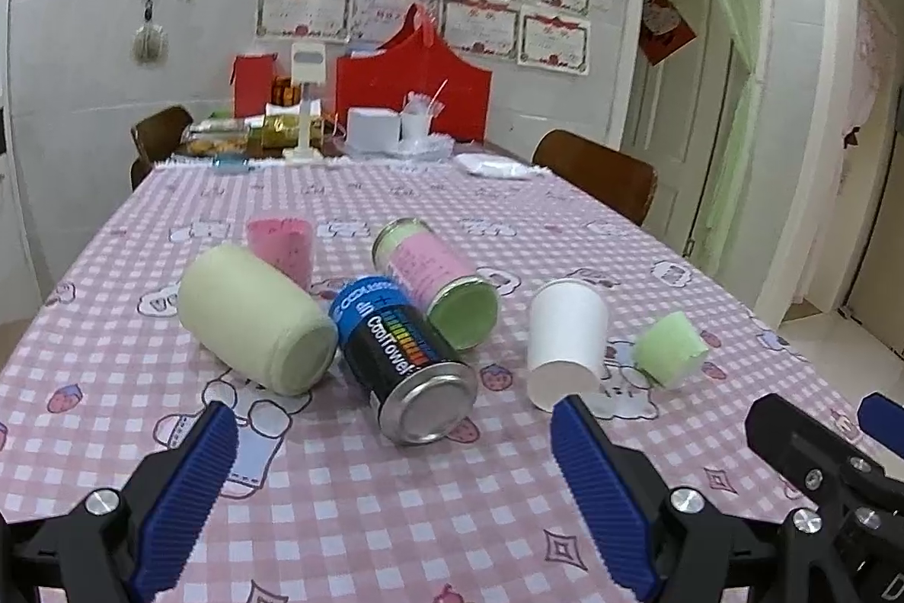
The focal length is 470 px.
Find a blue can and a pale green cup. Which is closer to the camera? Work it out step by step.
Blue can: at (404, 373), depth: about 25.7 cm
Pale green cup: at (255, 331), depth: about 28.5 cm
Comparison: 25.7 < 28.5
Answer: blue can
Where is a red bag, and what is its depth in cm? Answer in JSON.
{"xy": [417, 82], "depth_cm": 114.8}
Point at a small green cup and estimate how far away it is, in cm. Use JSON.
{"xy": [670, 350], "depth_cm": 32.9}
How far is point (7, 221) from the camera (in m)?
1.12
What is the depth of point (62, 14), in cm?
97.2
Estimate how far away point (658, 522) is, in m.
0.07
